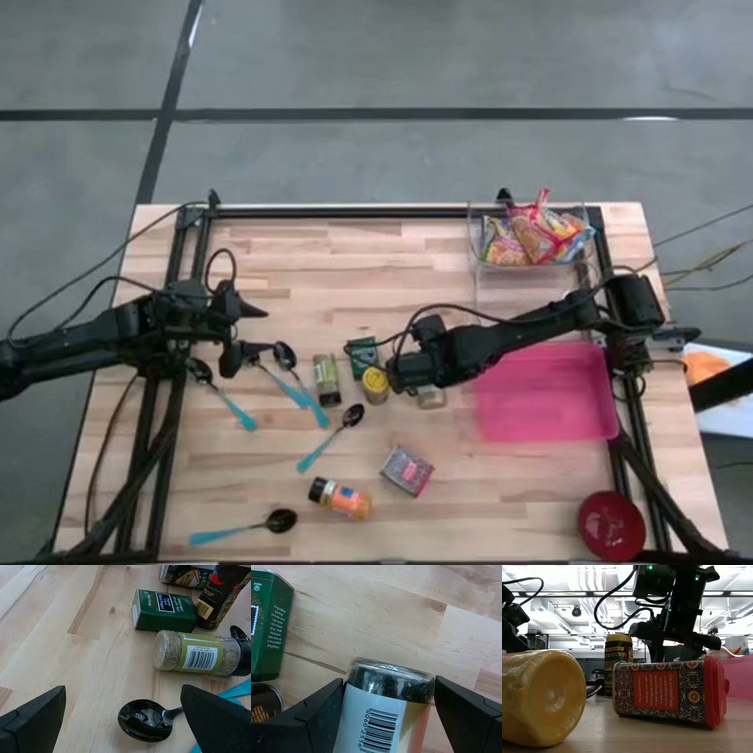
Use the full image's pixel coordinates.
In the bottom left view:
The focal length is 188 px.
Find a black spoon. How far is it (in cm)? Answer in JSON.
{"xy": [146, 719], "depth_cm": 16.0}
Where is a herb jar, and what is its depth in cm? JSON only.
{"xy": [203, 654], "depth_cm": 19.4}
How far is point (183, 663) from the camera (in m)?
0.197
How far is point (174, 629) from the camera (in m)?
0.256
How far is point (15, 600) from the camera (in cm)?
27.7
